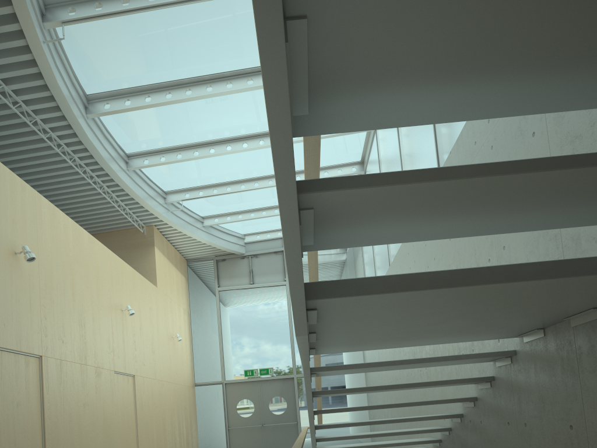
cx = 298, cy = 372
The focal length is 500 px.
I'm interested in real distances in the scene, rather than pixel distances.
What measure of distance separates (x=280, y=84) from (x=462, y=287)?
1104 mm

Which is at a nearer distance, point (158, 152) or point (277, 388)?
point (158, 152)

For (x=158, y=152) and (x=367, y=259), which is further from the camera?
(x=367, y=259)

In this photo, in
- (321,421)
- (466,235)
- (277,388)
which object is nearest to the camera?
(466,235)

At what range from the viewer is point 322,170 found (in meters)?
10.6

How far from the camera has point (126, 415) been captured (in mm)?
8572

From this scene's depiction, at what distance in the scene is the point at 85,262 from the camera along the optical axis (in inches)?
290

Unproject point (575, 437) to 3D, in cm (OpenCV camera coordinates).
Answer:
(162, 38, 290)

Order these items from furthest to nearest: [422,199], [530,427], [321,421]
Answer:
[321,421] → [530,427] → [422,199]

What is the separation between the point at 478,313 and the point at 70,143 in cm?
739

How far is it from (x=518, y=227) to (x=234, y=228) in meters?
12.4

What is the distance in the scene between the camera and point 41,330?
599 cm

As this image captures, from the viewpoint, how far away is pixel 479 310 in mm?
2317

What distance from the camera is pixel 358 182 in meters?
1.33

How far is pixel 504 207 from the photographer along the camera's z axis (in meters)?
1.54

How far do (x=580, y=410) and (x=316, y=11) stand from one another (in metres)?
2.62

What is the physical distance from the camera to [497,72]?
1137mm

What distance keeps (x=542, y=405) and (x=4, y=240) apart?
5505 mm

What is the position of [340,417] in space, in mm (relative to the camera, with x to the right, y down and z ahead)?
(1155, 1246, 13535)

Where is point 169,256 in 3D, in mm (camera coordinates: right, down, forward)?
(-3169, -2843, 12209)

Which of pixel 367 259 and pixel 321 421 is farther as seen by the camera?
pixel 367 259

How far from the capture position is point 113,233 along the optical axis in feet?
36.3

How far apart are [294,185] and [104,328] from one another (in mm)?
7308
